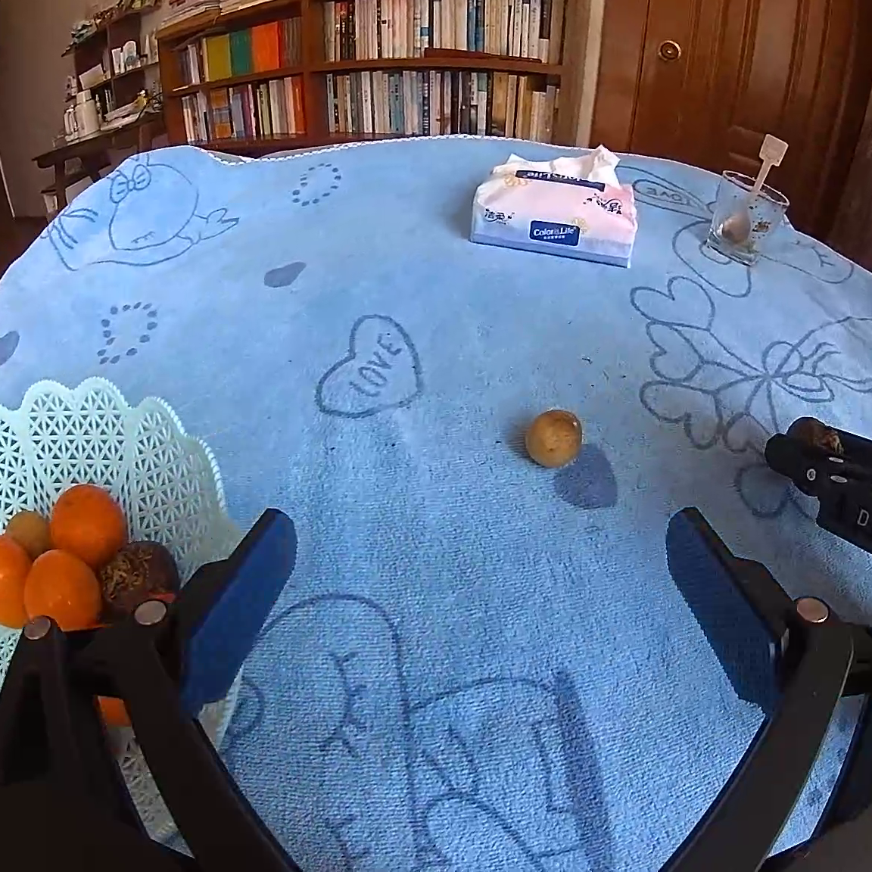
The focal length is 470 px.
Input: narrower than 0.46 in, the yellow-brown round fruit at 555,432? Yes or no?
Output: no
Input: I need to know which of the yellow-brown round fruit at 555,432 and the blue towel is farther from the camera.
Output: yellow-brown round fruit
